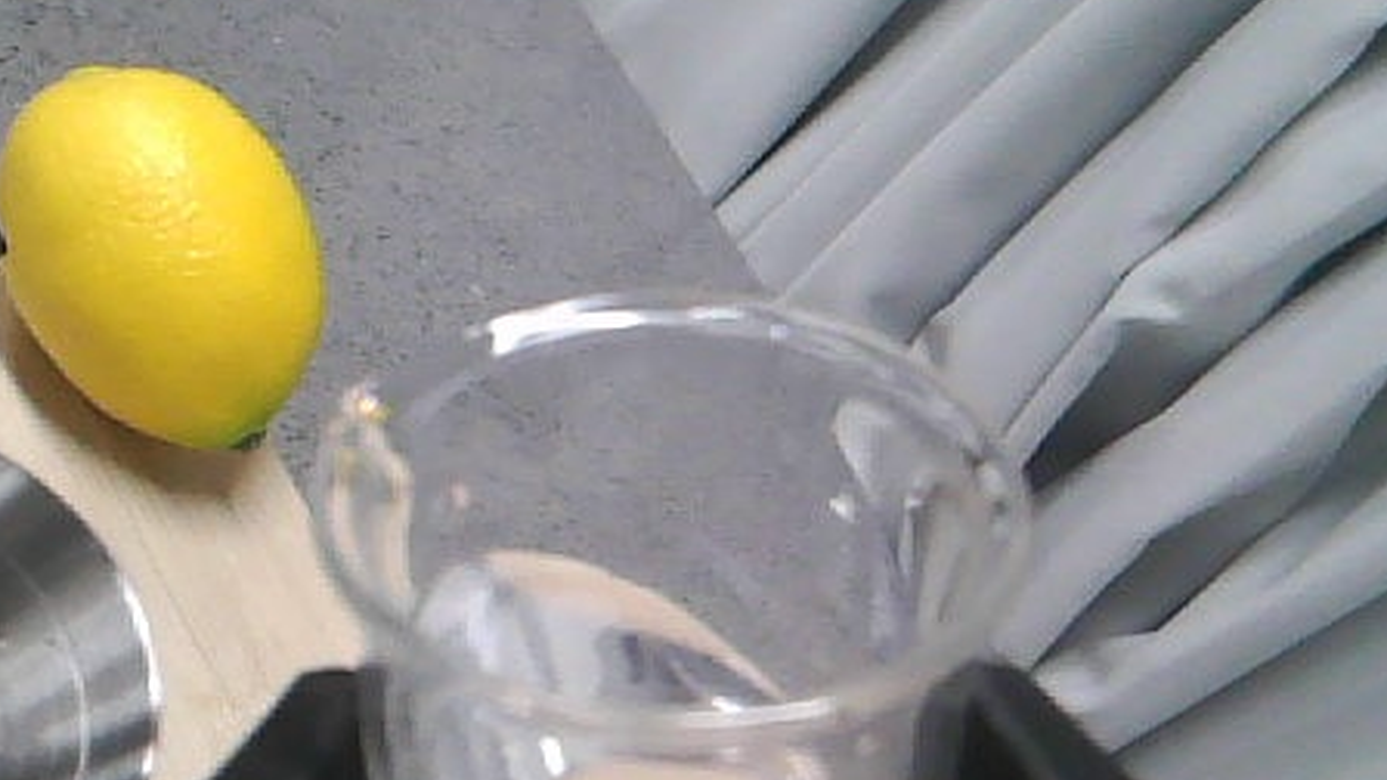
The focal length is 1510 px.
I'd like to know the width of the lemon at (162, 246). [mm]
80 mm.
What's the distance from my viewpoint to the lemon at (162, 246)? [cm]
31.0 cm.
